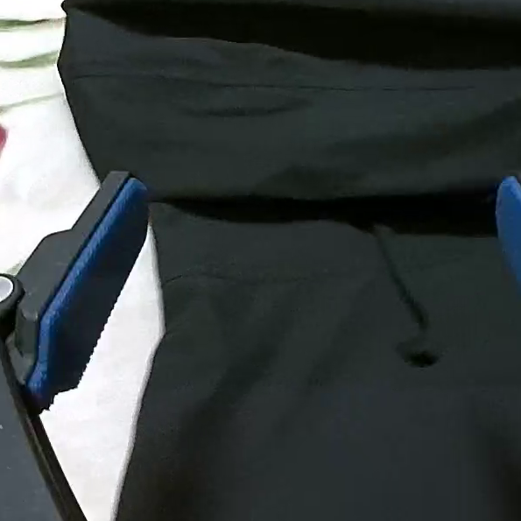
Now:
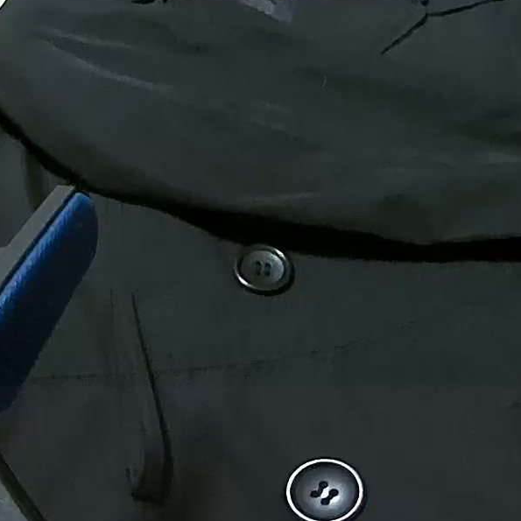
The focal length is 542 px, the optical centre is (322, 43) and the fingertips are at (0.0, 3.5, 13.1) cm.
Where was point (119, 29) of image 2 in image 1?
[285, 4]
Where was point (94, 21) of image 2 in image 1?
out of view
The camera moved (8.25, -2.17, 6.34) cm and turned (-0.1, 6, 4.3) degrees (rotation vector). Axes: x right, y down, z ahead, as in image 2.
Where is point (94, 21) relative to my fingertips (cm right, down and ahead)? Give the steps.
In image 1: out of view, so can't triangulate
Estimated depth ≈ 33.7 cm
Right of the camera ≈ -15.1 cm
Down from the camera ≈ -1.4 cm
From the fingertips = (right, down, depth) - fingertips = (-15.1, -1.4, 33.7) - (0.0, 3.5, 13.1) = (-15.1, -4.9, 20.6) cm
If I closed now, would that point be between the fingertips? no
